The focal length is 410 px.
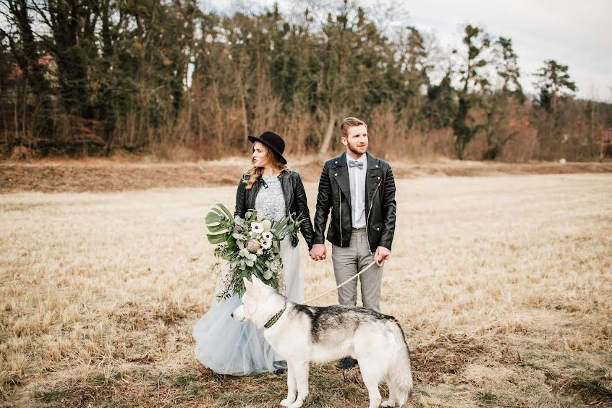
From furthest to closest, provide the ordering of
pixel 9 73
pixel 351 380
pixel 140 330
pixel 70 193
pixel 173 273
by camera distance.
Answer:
pixel 9 73 > pixel 70 193 > pixel 173 273 > pixel 140 330 > pixel 351 380

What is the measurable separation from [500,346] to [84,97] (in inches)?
1042

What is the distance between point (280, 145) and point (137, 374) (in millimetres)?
2963

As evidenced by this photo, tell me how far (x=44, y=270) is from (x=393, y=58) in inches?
1585

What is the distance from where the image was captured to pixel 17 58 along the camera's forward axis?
862 inches

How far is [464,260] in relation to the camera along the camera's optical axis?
932cm

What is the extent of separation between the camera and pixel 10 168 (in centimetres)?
1944

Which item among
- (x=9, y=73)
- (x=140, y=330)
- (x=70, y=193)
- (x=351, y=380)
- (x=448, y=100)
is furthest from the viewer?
(x=448, y=100)

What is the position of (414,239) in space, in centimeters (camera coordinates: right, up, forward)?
(308, -99, 1152)

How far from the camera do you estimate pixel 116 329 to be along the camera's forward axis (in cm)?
564

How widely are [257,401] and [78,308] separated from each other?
3620 millimetres

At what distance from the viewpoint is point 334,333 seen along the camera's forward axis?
375cm

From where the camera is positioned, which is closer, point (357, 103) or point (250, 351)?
point (250, 351)

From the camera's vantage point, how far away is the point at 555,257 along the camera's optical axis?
9260 mm

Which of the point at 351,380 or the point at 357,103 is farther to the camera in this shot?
the point at 357,103

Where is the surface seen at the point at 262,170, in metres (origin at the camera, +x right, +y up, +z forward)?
(-0.50, 0.40, 4.83)

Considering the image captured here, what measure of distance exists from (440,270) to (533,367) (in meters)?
3.92

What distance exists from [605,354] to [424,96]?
45.6 meters

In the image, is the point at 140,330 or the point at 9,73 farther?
the point at 9,73

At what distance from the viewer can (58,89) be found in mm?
23986

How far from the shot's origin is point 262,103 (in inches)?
1213

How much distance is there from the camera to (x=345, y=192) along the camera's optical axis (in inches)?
182

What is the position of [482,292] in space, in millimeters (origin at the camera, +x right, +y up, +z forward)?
(3102, -1552, 7131)
